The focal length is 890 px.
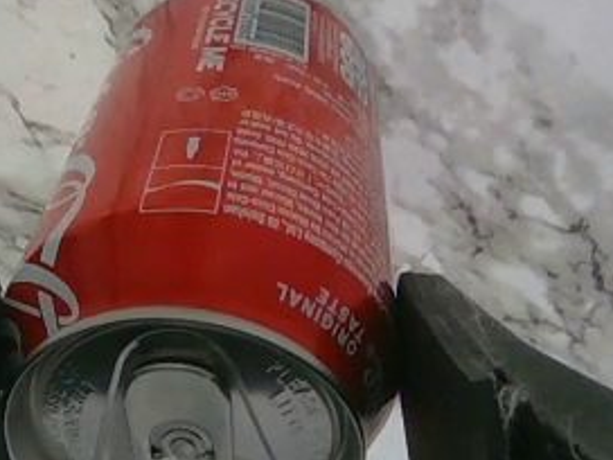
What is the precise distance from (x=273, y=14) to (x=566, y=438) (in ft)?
0.420

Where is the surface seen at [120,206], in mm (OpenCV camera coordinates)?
(-28, -4, 131)

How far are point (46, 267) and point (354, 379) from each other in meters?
0.048

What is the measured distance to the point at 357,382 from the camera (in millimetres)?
128

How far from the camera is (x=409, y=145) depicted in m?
0.244

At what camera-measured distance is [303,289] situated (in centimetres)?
12.6

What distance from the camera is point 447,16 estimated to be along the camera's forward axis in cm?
22.3

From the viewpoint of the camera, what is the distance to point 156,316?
0.381 ft

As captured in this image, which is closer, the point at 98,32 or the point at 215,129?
the point at 215,129

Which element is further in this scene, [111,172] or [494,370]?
[111,172]

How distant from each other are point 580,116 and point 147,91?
127mm

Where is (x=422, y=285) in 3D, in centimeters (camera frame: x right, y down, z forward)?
(1.8, 0.8, 13.9)

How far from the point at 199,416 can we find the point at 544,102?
147 millimetres

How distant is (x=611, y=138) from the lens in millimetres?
241

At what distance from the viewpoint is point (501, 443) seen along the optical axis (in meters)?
0.094

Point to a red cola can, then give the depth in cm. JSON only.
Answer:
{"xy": [249, 226], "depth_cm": 12.8}

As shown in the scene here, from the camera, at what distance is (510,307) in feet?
0.900

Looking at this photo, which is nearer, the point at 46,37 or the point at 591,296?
the point at 46,37
